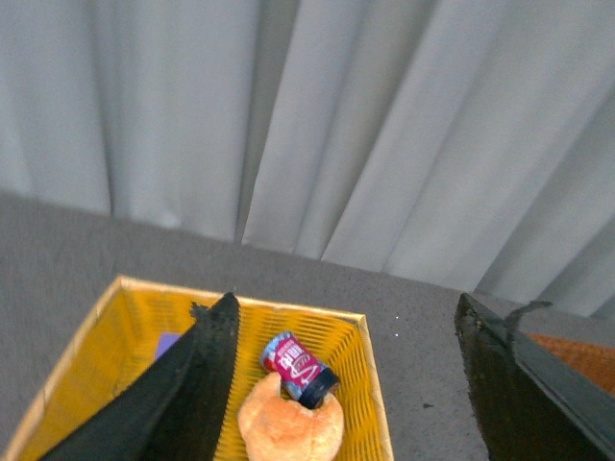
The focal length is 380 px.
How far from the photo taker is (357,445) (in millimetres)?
355

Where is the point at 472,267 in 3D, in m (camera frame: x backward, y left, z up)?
(-0.604, -0.260, -0.049)

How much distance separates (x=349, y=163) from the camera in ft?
1.636

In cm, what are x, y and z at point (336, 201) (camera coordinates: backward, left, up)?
(-53.6, -4.1, 4.9)

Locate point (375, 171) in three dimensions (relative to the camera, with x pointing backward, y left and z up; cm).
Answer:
(-48.1, -8.5, 8.1)

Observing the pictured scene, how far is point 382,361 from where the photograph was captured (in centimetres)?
48.7

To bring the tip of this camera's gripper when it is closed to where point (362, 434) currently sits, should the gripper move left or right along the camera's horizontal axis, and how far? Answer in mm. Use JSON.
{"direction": "right", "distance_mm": 41}

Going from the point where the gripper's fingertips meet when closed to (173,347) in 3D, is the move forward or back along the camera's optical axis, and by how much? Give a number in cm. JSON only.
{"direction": "back", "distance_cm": 2.5}

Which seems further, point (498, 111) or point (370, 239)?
point (370, 239)

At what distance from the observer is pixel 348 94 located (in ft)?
1.456

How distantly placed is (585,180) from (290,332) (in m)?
0.445

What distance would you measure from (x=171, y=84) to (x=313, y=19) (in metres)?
0.183

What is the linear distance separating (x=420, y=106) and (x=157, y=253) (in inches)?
15.48

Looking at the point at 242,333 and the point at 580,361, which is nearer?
the point at 242,333

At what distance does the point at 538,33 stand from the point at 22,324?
62.7 centimetres

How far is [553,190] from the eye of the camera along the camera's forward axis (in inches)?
20.97

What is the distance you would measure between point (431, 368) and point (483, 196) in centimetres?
24.0

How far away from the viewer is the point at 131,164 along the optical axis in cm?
52.7

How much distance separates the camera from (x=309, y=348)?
17.53 inches

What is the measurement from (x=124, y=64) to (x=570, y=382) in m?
0.513

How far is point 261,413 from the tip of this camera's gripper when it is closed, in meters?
0.284

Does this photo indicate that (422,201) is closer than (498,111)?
No

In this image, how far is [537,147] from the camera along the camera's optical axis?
47.1 centimetres

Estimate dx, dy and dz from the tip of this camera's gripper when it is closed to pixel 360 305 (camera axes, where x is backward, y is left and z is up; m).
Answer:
(-0.453, -0.067, -0.082)

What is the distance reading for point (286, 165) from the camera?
484 mm
